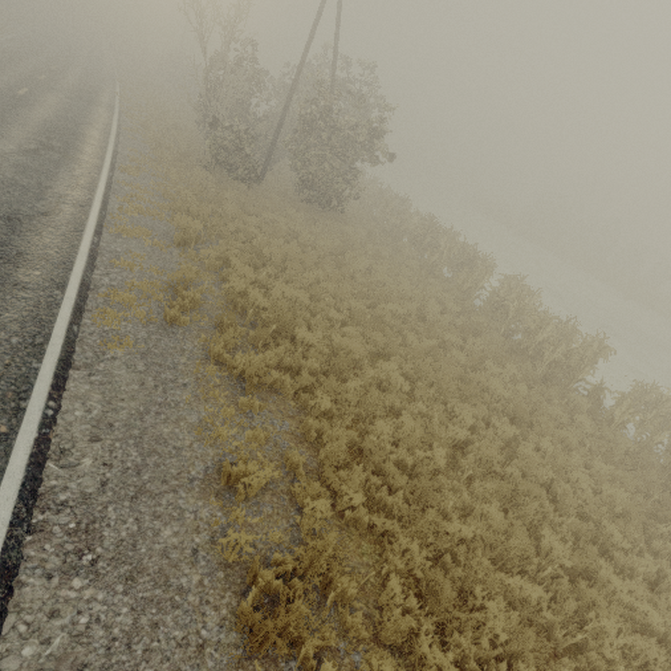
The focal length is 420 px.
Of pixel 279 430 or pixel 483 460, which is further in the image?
pixel 483 460

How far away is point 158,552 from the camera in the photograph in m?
4.79

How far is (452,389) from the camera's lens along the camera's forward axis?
9840 millimetres

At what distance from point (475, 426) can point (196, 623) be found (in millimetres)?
7021

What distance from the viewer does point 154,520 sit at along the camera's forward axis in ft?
16.7

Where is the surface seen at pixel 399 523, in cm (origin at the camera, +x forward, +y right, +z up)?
(628, 97, -280)

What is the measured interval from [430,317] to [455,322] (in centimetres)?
124

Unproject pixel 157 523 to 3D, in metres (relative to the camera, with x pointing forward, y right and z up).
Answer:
(5.07, -2.08, -2.20)

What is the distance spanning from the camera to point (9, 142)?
1344 centimetres

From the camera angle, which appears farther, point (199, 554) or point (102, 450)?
point (102, 450)

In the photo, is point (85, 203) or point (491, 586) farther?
point (85, 203)

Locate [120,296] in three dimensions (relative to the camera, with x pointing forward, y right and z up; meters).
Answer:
(8.60, -4.25, 0.77)

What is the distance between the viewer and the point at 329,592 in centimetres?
499

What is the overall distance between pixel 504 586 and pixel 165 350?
6.62 m

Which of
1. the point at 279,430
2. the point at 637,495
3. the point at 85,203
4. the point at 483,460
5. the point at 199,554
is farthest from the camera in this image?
the point at 85,203

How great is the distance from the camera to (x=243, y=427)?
6.89m

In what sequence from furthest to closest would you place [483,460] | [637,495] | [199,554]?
[637,495]
[483,460]
[199,554]

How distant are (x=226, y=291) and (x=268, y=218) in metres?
7.86

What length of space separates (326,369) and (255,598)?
16.6ft

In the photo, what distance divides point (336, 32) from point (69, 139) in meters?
12.7

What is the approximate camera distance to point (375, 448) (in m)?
7.14

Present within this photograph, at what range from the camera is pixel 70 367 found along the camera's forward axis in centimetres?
664

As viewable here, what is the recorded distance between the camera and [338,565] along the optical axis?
5.27 meters
